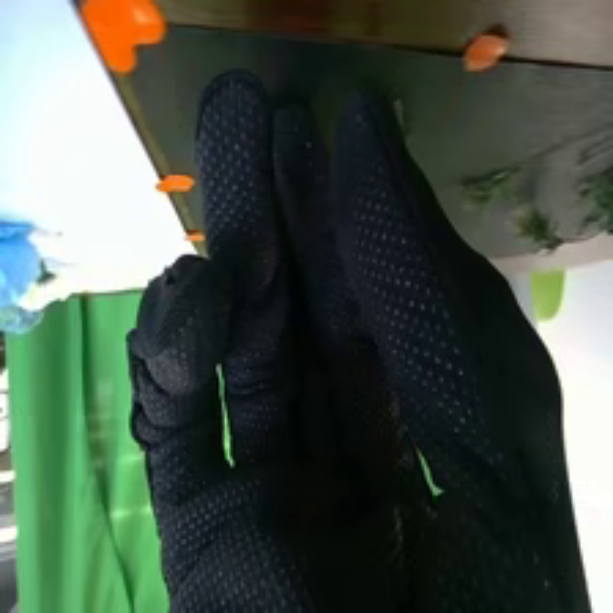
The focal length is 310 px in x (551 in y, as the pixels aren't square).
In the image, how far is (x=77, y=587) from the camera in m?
1.185

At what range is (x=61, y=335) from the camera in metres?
1.195

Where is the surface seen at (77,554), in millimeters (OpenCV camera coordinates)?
(-897, 545, 1188)

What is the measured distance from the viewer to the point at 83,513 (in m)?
1.195

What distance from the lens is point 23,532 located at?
114.5 centimetres

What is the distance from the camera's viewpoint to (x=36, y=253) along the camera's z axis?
0.659 ft

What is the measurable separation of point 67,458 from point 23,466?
139mm

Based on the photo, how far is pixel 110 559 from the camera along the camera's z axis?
122.0cm

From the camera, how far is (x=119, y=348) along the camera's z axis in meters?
1.254

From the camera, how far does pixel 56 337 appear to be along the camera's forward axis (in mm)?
1189

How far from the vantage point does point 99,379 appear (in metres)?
1.227

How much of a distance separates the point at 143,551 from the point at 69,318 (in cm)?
60.2

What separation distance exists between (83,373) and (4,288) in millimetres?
1260

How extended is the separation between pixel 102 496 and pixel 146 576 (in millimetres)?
254

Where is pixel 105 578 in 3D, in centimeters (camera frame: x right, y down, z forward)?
(-80.8, 61.1, 121.2)

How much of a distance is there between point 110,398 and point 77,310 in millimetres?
233

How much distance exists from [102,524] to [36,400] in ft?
1.182

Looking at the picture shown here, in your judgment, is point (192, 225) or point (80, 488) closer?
point (192, 225)

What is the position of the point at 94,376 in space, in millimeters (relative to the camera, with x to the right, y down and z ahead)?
(-857, 161, 1222)
